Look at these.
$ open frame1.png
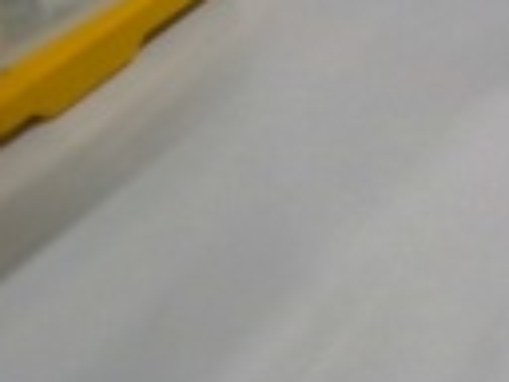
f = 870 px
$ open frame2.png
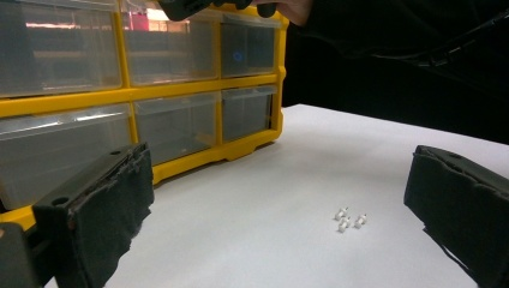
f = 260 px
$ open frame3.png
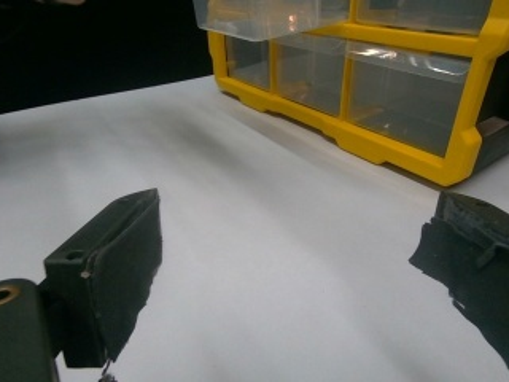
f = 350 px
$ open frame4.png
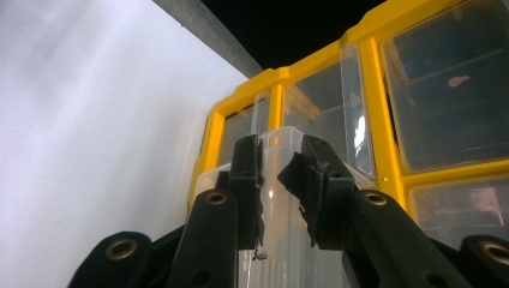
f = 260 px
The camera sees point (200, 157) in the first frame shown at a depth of 34 cm.
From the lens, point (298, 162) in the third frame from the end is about 40 cm away.
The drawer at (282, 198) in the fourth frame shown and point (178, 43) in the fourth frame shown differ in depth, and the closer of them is the drawer at (282, 198) in the fourth frame shown.
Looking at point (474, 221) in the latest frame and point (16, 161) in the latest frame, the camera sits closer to point (474, 221) in the latest frame.
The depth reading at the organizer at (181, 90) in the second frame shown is 31 cm.
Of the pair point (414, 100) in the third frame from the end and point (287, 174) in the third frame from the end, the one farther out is point (414, 100) in the third frame from the end.
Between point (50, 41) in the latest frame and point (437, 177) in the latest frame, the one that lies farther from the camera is point (50, 41) in the latest frame.
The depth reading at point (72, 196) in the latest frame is 21 cm.
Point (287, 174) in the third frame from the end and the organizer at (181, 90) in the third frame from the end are 18 cm apart.
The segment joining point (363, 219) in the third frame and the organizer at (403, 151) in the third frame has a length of 8 cm.
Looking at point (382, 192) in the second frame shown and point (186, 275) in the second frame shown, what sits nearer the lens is point (186, 275) in the second frame shown.
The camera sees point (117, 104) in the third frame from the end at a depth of 26 cm.
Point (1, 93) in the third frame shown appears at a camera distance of 69 cm.
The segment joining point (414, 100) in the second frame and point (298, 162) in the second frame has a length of 46 cm.
